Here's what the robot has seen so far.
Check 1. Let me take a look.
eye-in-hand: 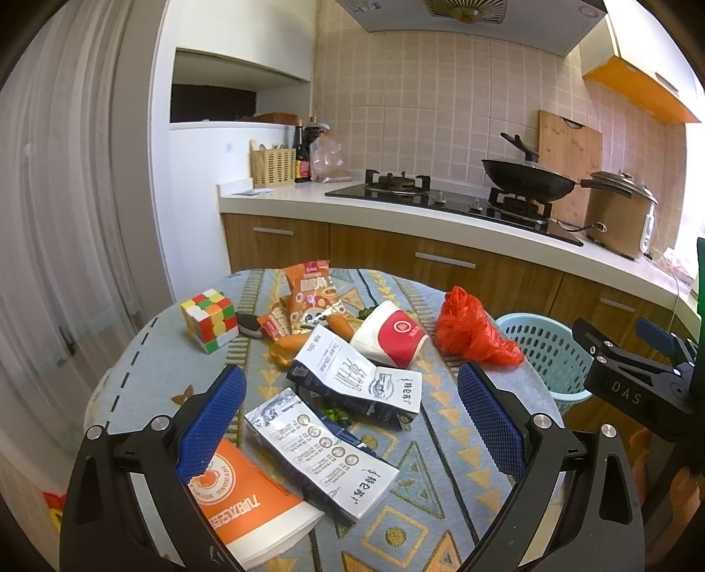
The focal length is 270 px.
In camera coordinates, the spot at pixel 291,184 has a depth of 980 mm.
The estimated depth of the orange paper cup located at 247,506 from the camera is 130 mm.
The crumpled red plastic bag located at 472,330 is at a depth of 313 mm.
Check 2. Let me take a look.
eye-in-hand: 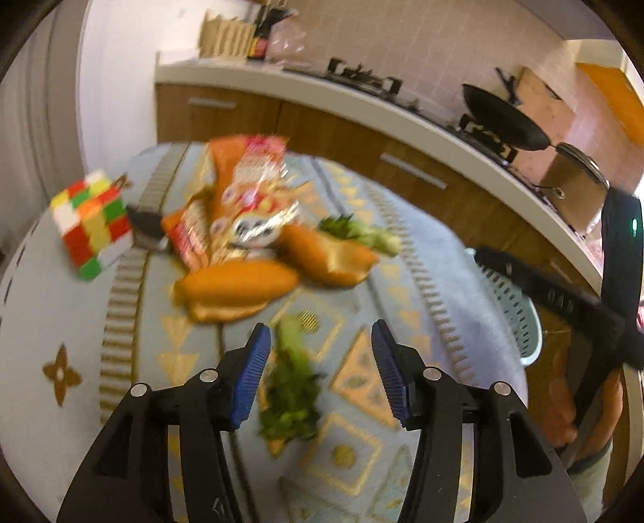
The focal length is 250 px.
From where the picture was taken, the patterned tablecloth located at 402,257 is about 266 mm away.
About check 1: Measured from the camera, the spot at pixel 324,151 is 1043 mm away.
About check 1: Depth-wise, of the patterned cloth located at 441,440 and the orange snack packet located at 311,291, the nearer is the patterned cloth.
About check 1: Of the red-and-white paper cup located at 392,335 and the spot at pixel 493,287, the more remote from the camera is the spot at pixel 493,287.
